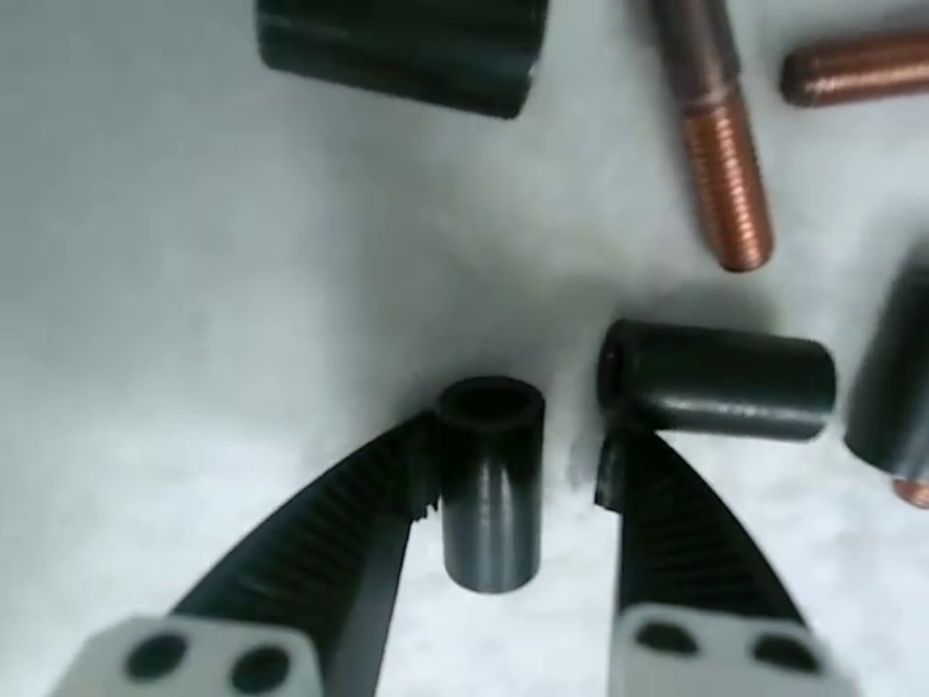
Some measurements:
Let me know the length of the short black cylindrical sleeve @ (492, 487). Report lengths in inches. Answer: Around 1.5 in, longest side.
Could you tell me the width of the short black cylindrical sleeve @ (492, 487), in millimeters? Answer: It's about 16 mm across.
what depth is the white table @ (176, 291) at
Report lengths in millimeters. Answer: Approximately 97 mm.
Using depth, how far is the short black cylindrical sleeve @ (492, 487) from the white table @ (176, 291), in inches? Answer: roughly 2.2 in
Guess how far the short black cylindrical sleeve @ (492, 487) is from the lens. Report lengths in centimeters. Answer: Depth: 10.3 cm.
